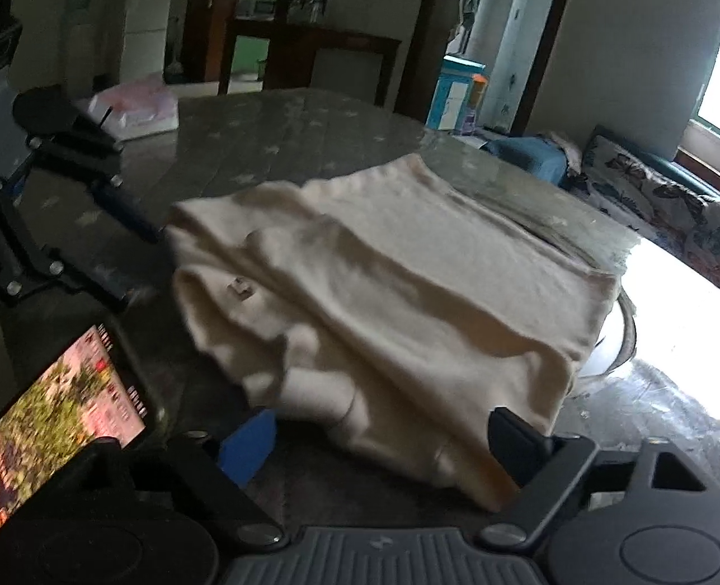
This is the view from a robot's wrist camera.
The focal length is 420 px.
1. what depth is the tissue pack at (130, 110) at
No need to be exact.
around 0.44 metres
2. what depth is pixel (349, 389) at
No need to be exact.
around 0.19 metres
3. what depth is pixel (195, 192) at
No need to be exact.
around 0.36 metres
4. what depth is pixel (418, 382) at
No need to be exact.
around 0.19 metres
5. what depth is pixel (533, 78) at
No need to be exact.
around 1.88 metres
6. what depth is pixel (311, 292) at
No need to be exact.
around 0.24 metres
